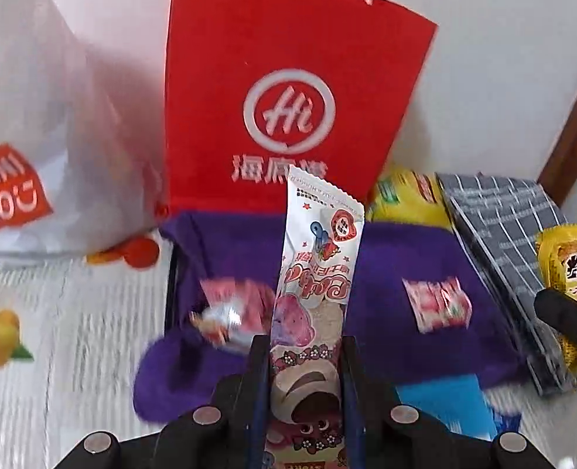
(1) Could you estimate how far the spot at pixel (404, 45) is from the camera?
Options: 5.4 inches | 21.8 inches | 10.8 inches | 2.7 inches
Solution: 10.8 inches
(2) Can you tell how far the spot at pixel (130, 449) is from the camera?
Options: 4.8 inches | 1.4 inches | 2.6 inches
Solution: 2.6 inches
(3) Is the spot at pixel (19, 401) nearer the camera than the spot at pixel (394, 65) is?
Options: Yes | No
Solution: Yes
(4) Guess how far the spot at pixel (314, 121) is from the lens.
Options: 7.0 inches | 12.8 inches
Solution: 12.8 inches
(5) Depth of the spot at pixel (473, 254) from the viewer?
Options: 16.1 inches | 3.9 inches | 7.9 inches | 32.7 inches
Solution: 16.1 inches
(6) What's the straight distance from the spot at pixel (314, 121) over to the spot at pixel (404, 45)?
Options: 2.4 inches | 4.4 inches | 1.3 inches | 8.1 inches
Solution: 4.4 inches
